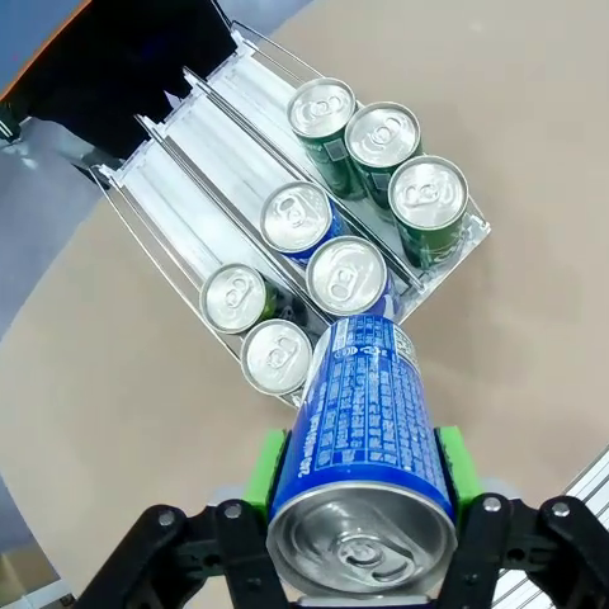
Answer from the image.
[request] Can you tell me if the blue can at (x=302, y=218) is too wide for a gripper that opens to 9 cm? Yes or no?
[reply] no
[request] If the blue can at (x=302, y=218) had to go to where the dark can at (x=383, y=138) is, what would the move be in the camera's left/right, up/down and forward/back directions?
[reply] 5.4 cm right / 5.5 cm up / 0.3 cm back
